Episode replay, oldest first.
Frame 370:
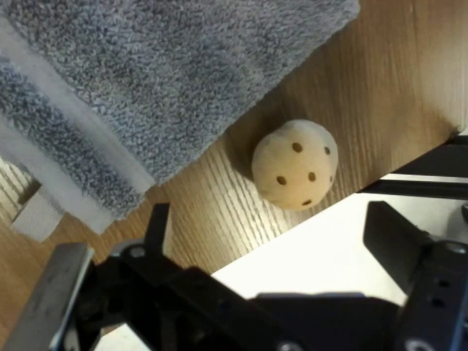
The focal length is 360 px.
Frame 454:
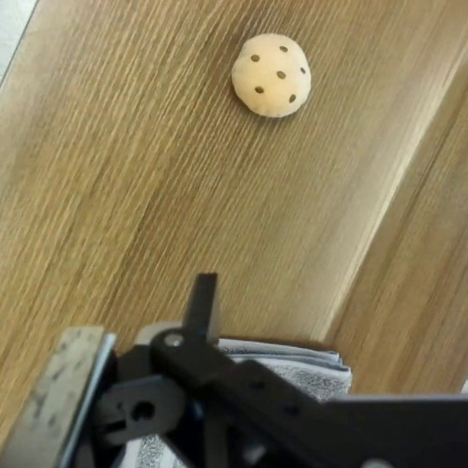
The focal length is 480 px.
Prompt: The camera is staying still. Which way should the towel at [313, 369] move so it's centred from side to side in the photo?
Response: left

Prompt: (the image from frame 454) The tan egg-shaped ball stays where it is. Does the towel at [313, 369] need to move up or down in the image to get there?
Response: up

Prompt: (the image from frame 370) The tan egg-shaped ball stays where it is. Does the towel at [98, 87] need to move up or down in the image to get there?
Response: down

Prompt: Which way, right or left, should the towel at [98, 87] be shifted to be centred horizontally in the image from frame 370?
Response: right

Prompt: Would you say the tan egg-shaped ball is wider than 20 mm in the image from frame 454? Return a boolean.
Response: True

